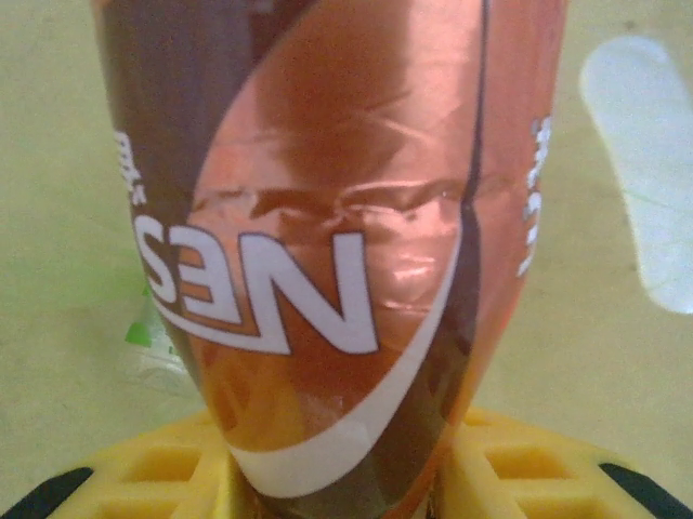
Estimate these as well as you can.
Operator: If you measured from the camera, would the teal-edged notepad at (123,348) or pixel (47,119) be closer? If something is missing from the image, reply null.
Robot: null
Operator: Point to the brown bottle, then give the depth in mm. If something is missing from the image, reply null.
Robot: (335,270), 49 millimeters
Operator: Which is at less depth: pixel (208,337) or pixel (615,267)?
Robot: Comparing pixel (208,337) with pixel (615,267), the nearer to the camera is pixel (208,337).
